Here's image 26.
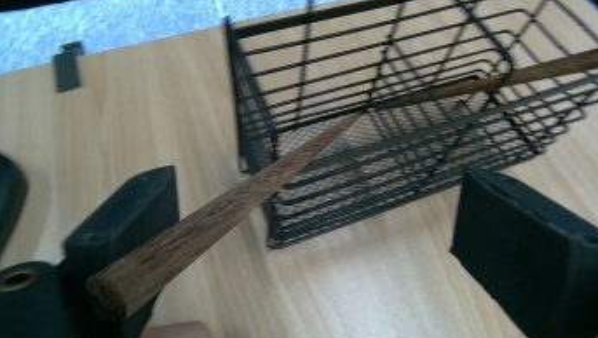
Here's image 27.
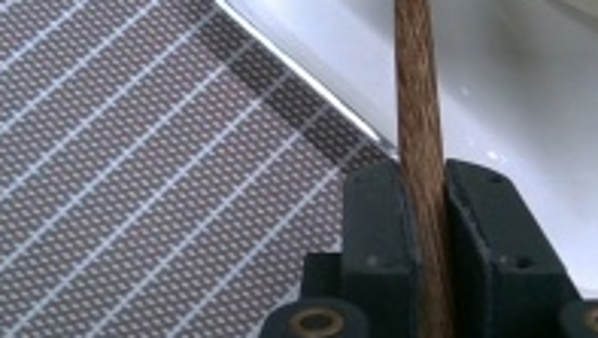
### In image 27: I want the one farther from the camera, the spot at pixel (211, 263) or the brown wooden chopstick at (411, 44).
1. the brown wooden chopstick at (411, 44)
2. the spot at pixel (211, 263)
2. the spot at pixel (211, 263)

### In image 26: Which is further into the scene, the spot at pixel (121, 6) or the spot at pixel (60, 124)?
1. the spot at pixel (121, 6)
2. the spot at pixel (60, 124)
1. the spot at pixel (121, 6)

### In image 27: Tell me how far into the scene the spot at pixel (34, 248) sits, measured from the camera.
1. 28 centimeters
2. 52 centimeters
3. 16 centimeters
3. 16 centimeters

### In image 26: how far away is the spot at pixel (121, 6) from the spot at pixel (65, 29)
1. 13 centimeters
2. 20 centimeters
2. 20 centimeters

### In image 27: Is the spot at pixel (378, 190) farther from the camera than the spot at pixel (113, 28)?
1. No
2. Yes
1. No

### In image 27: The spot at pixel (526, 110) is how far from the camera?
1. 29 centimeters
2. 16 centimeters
2. 16 centimeters

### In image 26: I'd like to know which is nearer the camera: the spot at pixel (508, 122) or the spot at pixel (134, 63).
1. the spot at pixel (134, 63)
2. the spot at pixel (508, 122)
2. the spot at pixel (508, 122)

